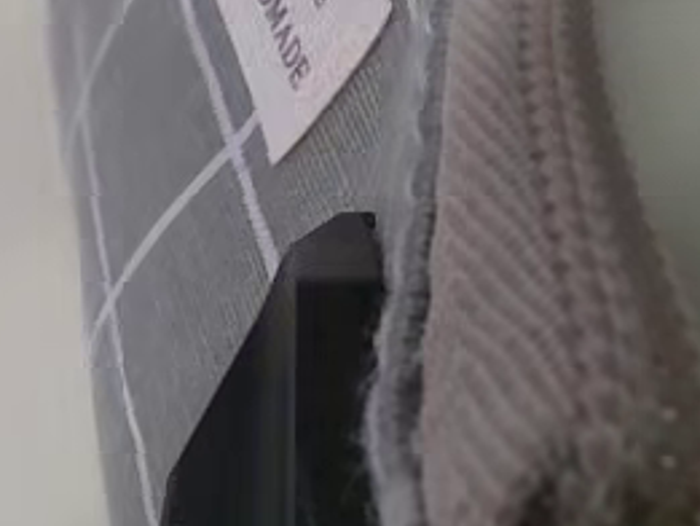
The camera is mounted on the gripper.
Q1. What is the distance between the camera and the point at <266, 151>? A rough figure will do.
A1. Roughly 12 centimetres.

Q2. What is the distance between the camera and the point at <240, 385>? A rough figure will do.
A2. Roughly 7 centimetres.

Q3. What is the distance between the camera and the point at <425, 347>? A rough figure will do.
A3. Roughly 6 centimetres.

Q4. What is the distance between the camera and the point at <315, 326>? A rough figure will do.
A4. Roughly 7 centimetres.

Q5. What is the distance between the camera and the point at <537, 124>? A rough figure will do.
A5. Roughly 6 centimetres.

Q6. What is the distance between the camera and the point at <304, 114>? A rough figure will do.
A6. Roughly 12 centimetres.

